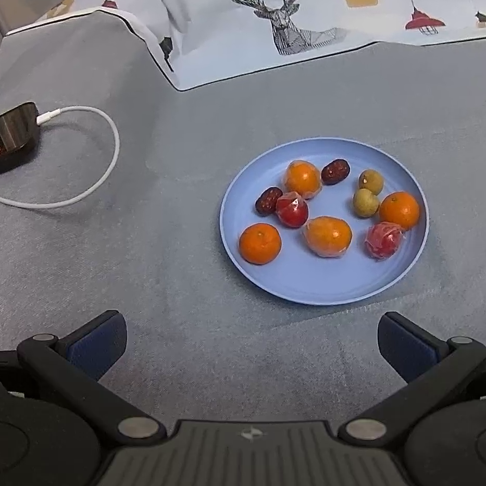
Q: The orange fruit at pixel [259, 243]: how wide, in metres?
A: It measures about 0.037 m.
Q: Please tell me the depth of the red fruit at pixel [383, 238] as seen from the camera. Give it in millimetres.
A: 323 mm.
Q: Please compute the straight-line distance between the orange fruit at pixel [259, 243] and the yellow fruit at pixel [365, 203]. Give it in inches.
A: About 4.3 in apart.
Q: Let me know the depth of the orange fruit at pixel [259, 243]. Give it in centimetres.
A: Depth: 34.0 cm.
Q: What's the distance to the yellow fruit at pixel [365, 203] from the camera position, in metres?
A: I'd estimate 0.356 m.
